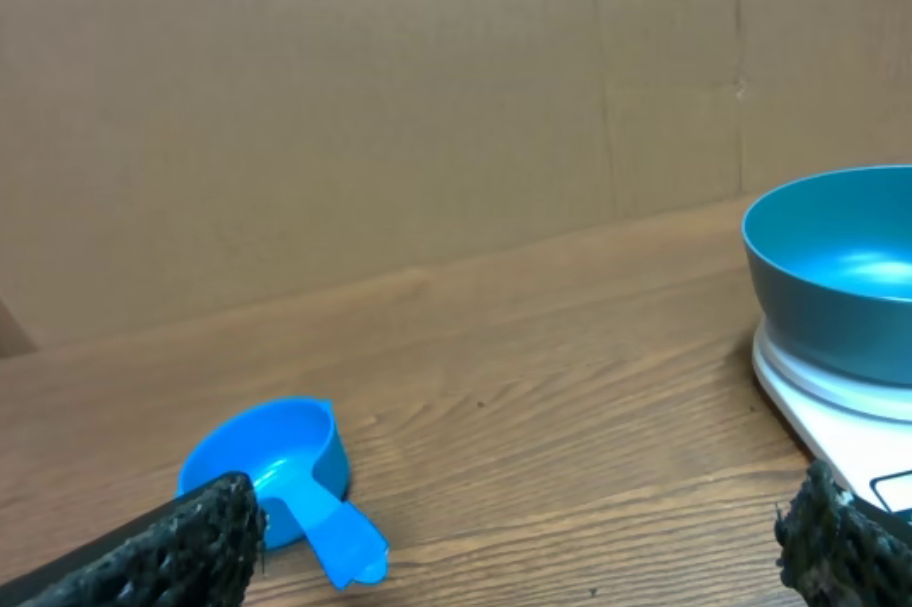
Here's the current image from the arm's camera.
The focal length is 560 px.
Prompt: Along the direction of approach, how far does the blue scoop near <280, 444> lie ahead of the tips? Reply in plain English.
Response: Approximately 20.8 cm.

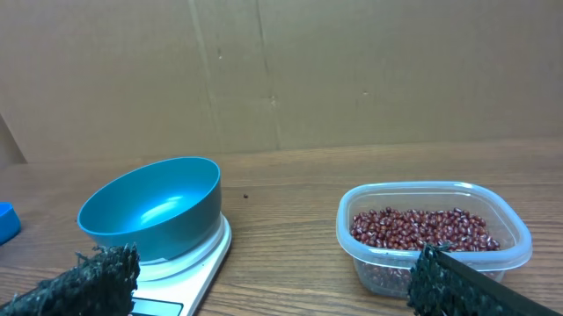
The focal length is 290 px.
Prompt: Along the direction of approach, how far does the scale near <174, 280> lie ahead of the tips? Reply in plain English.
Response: Approximately 15.5 cm.

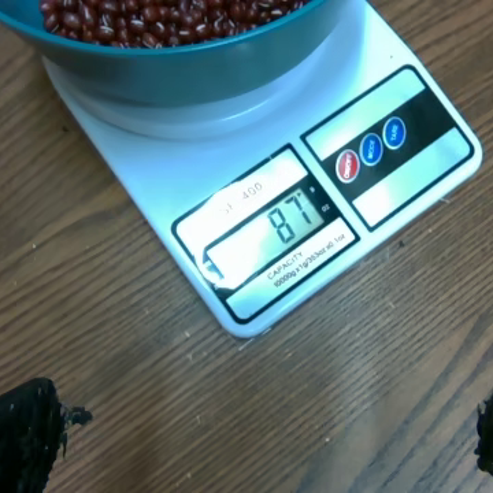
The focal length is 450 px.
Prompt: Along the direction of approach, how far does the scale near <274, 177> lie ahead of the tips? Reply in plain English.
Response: Approximately 12.7 cm.

